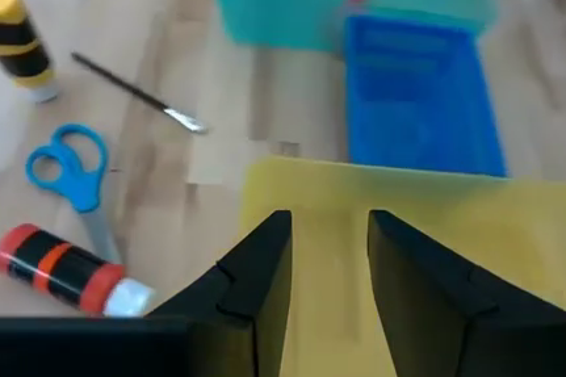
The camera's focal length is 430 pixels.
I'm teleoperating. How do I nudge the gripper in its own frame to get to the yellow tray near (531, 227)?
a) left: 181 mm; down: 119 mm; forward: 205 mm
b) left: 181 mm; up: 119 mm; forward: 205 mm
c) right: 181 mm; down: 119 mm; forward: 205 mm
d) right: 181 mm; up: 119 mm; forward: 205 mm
c) right: 181 mm; down: 119 mm; forward: 205 mm
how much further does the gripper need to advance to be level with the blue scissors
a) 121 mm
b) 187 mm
b) 187 mm
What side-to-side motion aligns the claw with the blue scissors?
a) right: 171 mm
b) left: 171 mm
b) left: 171 mm
